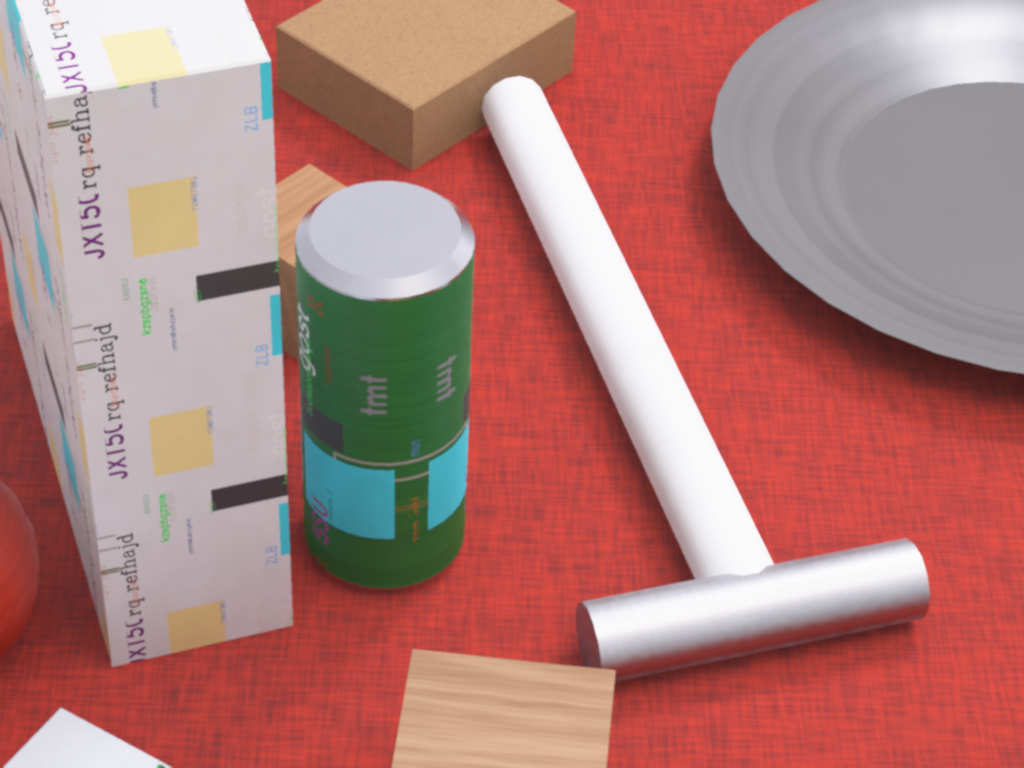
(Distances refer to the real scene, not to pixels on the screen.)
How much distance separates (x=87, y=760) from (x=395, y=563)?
12.4cm

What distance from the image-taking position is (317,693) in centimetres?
75.6

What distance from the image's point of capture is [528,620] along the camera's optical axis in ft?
2.563

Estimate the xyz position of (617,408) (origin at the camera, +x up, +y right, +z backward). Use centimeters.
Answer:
(-0.9, 3.7, -84.2)

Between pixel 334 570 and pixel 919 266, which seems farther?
pixel 919 266

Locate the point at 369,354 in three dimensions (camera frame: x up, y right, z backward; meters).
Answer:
(0.009, -0.042, -0.712)

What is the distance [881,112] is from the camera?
0.979 metres

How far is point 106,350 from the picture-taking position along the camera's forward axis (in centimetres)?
67.1

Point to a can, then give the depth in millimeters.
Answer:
(384,381), 719 millimeters

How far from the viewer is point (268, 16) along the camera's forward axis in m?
1.019

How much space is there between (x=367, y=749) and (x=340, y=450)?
0.092 meters

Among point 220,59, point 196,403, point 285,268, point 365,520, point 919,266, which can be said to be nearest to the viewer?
point 220,59

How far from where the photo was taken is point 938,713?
75.9 cm

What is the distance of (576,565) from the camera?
799mm

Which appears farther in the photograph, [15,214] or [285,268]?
[285,268]

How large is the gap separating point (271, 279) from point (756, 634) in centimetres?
19.8

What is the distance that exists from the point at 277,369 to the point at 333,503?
0.078 m

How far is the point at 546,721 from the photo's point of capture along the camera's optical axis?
2.221 feet
